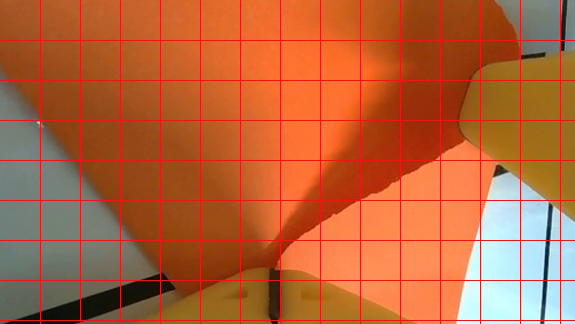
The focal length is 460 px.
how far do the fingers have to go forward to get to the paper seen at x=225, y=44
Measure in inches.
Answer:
0.5 inches
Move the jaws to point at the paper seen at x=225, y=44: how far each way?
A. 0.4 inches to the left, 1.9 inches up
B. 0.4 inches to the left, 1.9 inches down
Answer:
A.
